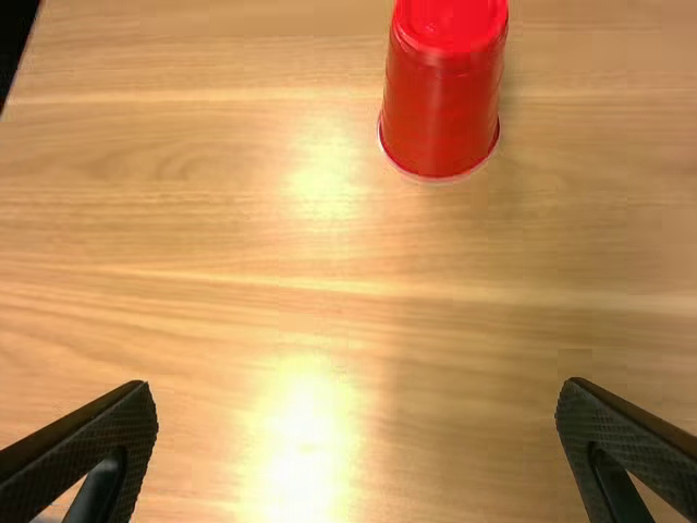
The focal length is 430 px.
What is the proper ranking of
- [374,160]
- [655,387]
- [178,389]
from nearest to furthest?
[655,387] < [178,389] < [374,160]

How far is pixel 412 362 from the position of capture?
0.290 metres

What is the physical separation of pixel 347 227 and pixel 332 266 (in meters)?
0.032

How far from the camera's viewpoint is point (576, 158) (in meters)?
0.315

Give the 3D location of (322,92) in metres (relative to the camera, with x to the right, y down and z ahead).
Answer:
(-0.025, -0.141, 0.359)

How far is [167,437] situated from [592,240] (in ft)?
1.082

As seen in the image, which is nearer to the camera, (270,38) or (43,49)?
(270,38)

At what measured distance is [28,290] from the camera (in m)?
0.344

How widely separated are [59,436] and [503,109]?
346 millimetres

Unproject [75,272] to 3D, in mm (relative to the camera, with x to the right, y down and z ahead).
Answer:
(-224, 11, 343)

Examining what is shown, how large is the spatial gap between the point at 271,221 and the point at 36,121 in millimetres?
257

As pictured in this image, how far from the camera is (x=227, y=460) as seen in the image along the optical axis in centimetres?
28.8

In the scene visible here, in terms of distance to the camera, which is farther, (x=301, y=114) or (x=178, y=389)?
(x=301, y=114)

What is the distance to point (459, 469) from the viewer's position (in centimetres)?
26.9

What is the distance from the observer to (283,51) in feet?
1.231

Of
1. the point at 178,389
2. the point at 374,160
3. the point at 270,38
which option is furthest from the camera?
the point at 270,38

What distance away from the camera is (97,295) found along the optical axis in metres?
0.334

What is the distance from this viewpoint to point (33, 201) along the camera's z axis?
0.367 meters

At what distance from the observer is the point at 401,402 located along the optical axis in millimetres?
284

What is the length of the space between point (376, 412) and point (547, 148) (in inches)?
9.06

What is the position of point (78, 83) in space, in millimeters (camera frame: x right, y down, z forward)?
(-257, -166, 396)

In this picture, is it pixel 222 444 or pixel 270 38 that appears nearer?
pixel 222 444

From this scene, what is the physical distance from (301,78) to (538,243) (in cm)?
23.6
